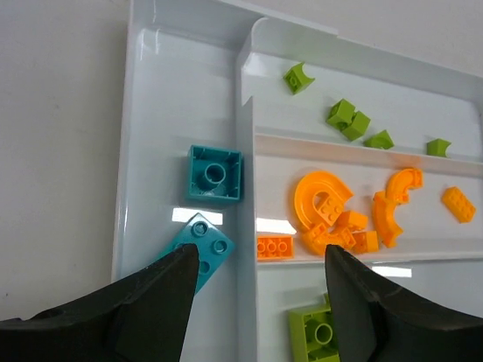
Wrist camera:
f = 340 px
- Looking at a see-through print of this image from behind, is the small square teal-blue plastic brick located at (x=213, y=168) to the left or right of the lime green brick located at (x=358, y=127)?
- Right
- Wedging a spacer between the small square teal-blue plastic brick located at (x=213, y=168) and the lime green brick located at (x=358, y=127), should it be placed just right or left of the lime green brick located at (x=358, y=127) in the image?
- Left
